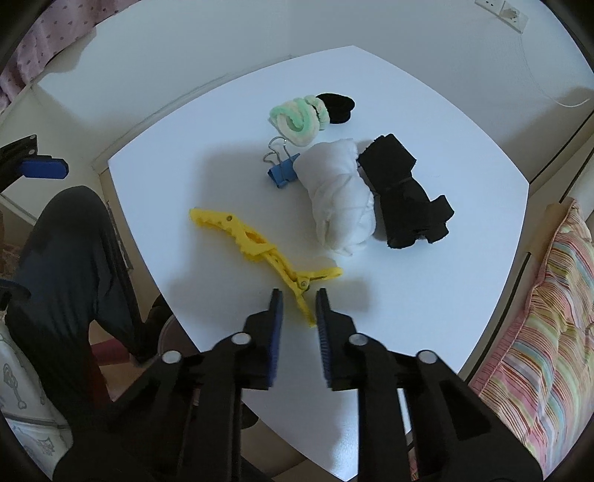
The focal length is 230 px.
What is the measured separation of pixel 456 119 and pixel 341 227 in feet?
0.824

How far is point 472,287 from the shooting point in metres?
0.134

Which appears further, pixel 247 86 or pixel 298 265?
pixel 247 86

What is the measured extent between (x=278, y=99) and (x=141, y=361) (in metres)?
0.610

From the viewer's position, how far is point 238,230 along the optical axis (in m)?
0.131

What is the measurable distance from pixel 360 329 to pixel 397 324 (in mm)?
25

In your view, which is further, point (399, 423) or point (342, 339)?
point (342, 339)

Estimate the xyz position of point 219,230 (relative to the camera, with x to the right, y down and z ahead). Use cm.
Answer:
(-5.1, -0.6, 14.4)

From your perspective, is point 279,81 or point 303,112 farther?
point 279,81

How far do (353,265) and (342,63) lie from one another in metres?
0.270

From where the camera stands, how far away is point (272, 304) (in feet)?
0.335

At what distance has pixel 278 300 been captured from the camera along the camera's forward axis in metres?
0.106

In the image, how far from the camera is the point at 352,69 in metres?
0.228

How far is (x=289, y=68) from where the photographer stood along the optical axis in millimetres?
221

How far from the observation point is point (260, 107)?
7.43 inches

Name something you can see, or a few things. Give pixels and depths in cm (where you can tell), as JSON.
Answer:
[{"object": "white rolled cloth", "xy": [342, 197], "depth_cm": 11.0}, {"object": "blue binder clip", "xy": [282, 172], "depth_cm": 15.2}, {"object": "black rolled cloth", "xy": [405, 193], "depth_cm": 12.4}, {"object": "yellow plastic hair clip", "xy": [256, 248], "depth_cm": 12.8}, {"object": "black hair tie", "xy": [336, 106]}, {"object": "white nightstand", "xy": [223, 178], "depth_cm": 15.8}]

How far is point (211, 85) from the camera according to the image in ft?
2.879

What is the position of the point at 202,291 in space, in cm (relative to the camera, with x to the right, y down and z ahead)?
(-5.8, 3.2, 13.0)
